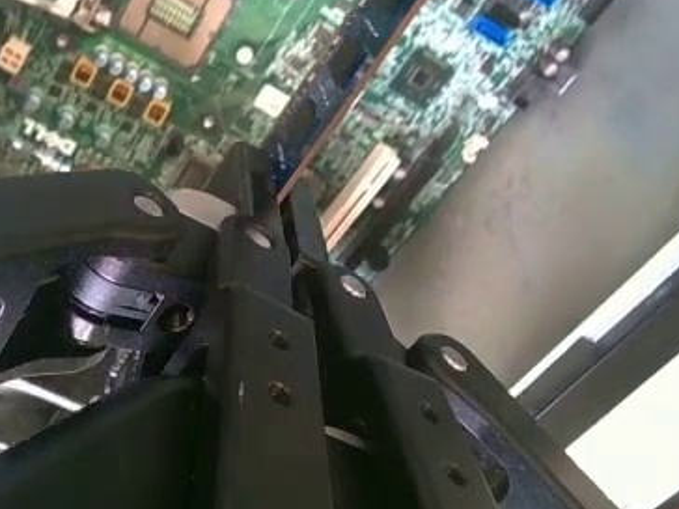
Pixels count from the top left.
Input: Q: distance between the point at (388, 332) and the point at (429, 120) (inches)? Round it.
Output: roughly 10 in
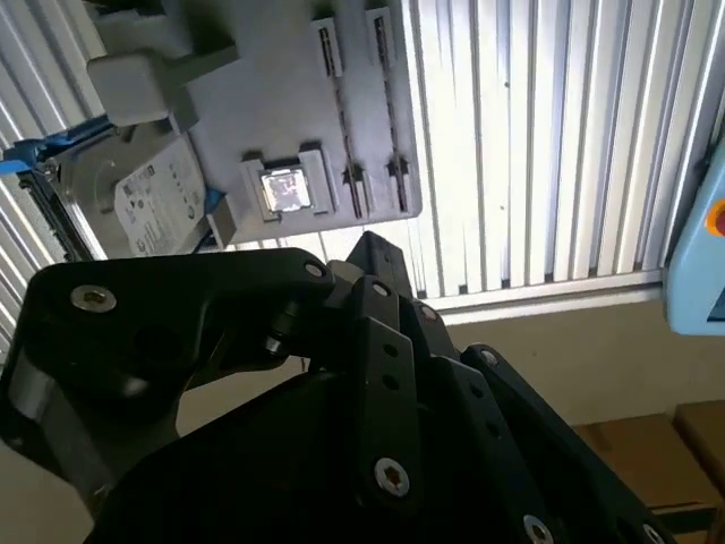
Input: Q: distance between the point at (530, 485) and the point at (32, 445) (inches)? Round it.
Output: roughly 3 in
